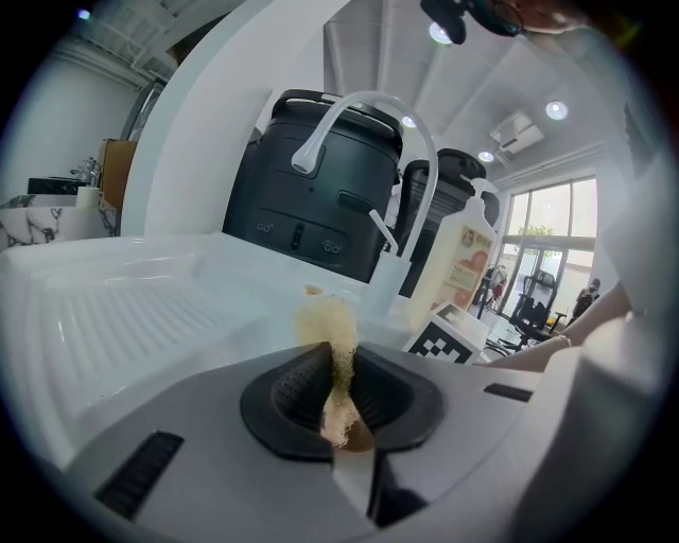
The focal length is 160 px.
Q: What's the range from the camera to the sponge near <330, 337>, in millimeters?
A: 97 mm.
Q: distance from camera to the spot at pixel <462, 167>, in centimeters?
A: The spot at pixel <462, 167> sits about 52.1 cm away.
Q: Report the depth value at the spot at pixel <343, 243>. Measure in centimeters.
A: It's 51.2 cm away.
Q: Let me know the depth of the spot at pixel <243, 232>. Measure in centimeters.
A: It's 48.9 cm away.
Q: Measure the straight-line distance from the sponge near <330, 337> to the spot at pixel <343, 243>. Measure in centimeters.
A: Straight line: 43.3 cm.
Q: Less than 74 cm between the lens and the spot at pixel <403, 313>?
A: Yes.
